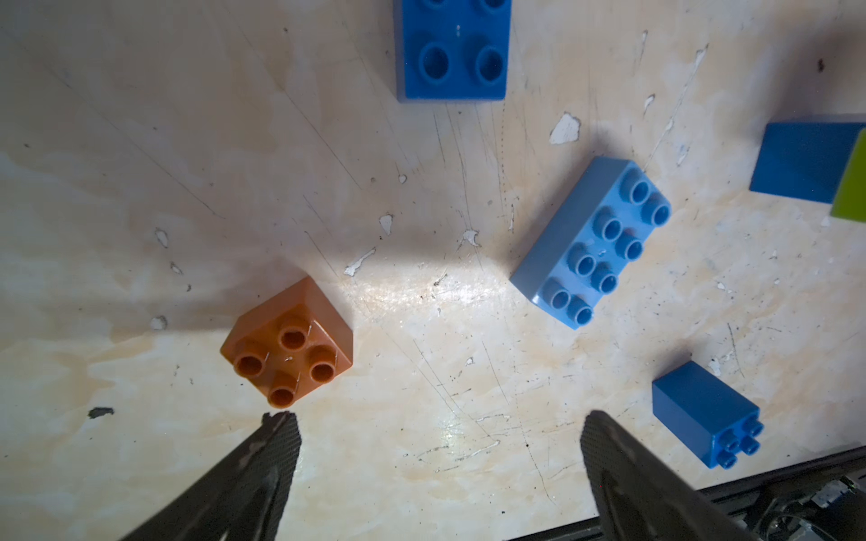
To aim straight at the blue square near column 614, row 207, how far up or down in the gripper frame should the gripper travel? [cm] up 5.2 cm
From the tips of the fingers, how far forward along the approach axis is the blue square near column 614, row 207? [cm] 5.1 cm
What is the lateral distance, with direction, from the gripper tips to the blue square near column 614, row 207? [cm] right 6.9 cm
